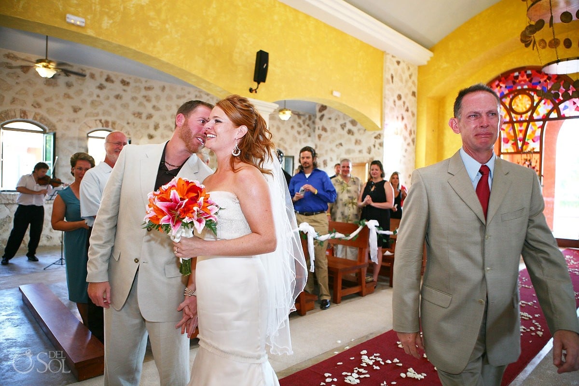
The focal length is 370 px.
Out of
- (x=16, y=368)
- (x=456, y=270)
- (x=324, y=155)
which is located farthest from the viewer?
(x=324, y=155)

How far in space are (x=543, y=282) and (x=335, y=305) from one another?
10.9 ft

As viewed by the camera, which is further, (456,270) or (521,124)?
(521,124)

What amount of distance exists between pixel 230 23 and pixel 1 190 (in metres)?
6.58

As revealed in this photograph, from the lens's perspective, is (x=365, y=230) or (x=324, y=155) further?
(x=324, y=155)

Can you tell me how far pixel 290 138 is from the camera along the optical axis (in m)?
13.2

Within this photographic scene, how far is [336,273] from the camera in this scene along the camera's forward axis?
4.72 metres

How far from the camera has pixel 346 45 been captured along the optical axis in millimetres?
7957

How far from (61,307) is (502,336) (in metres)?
4.11

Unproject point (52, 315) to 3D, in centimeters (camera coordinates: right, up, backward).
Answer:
(-236, -122, -369)

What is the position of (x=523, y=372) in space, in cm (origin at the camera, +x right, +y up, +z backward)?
(185, -142, -293)

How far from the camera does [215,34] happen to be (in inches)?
220

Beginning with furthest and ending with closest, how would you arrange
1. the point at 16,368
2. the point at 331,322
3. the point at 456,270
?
the point at 331,322, the point at 16,368, the point at 456,270

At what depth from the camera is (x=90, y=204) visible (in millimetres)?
3242

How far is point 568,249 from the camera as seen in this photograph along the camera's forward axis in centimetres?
913

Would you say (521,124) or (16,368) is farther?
(521,124)

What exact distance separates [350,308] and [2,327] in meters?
3.80

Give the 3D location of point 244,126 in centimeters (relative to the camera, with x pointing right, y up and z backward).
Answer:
(-22, 33, -182)

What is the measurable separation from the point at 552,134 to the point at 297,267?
9.94 metres

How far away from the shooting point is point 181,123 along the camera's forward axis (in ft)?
6.84

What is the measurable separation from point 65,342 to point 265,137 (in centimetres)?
253

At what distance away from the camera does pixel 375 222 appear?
499 centimetres

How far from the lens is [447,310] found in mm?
1575
